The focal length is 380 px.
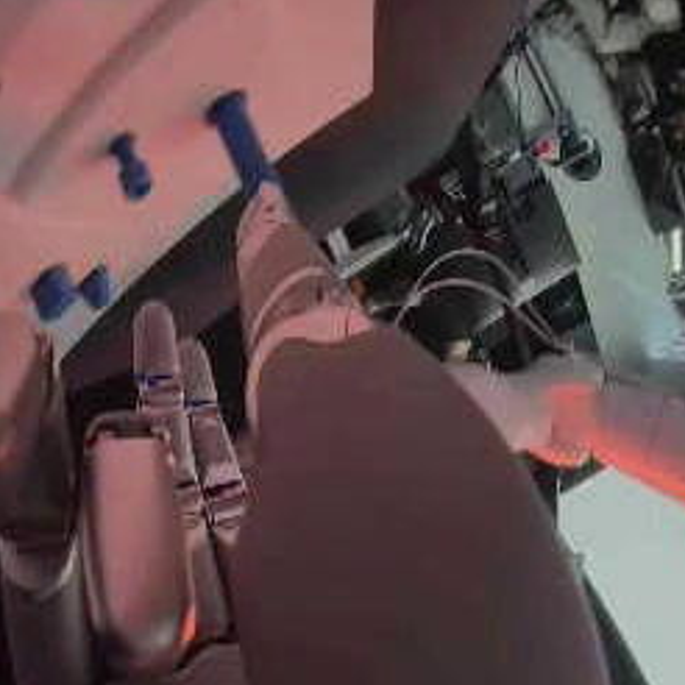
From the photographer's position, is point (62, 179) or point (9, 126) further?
point (62, 179)

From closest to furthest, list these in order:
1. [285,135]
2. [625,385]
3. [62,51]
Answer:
[62,51] → [285,135] → [625,385]

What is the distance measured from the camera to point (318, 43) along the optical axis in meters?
0.17

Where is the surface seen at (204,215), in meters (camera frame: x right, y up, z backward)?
(-0.099, 0.077, -0.260)

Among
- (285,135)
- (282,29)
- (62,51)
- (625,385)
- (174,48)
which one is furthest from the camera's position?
(625,385)

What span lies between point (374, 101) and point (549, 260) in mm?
1401

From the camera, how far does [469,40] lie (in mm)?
256

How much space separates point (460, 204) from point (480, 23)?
1.397ft

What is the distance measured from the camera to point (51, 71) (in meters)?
0.08

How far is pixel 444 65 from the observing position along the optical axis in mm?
279

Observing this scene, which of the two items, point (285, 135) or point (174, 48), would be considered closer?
point (174, 48)

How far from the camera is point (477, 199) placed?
623 mm

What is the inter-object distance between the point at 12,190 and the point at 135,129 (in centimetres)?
5.2

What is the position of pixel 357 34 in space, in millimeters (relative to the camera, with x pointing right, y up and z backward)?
(11, 131, -179)

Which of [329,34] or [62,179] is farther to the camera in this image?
[329,34]

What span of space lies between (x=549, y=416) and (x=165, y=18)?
0.56 meters

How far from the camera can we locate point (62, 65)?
85mm

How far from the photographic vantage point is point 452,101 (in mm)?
373

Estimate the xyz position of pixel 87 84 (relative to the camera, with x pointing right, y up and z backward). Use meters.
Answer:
(-0.081, 0.073, -0.098)

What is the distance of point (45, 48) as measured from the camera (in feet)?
0.25

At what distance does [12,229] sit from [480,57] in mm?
354

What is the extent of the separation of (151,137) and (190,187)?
0.218ft

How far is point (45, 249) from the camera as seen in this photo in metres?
0.15
